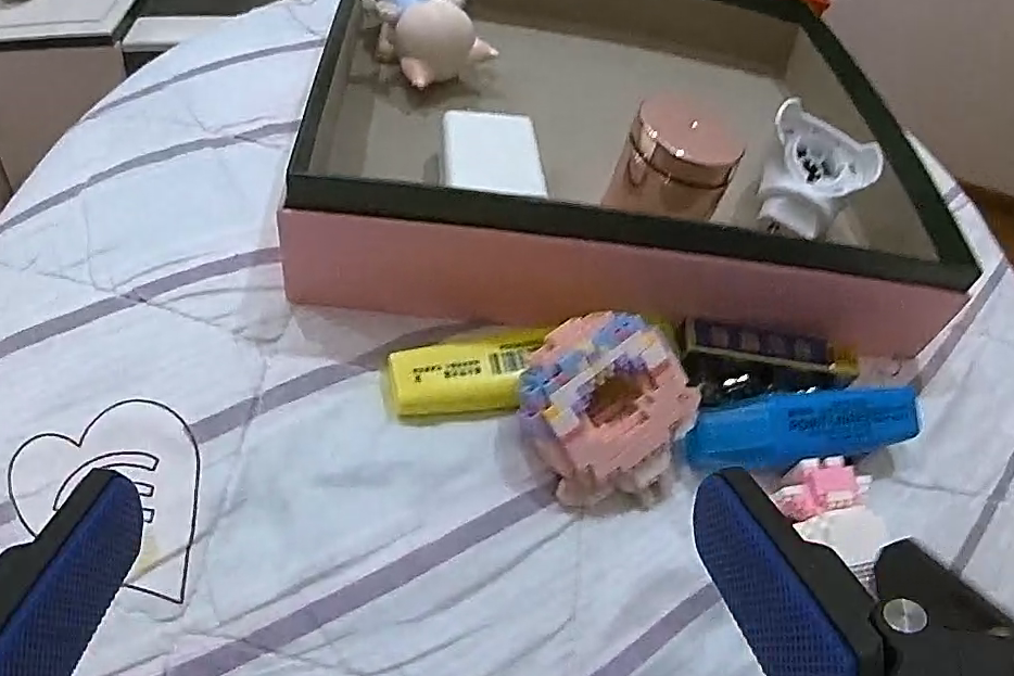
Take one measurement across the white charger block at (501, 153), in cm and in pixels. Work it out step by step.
True span ≈ 4.0 cm
Edges: (442, 149), (539, 156)
Apparent span = √((539 − 442)² + (156 − 149)²) = 97 px
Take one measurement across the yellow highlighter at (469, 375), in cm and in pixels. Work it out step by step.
True span ≈ 2.3 cm
Edges: (467, 342), (472, 412)
Apparent span = √((472 − 467)² + (412 − 342)²) = 70 px
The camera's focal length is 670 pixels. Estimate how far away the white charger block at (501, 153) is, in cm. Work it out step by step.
Depth = focal length × true span / apparent span = 670 × 4.0 / 97 = 27.6 cm
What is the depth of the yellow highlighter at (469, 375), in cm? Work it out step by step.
Depth = focal length × true span / apparent span = 670 × 2.3 / 70 = 22.0 cm
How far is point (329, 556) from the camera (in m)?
0.182
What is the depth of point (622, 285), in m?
0.223
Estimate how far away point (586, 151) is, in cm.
30.9
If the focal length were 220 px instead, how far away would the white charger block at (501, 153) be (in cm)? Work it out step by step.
Depth = focal length × true span / apparent span = 220 × 4.0 / 97 = 9.1 cm
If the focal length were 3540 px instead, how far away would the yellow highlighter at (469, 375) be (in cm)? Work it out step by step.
Depth = focal length × true span / apparent span = 3540 × 2.3 / 70 = 116.3 cm
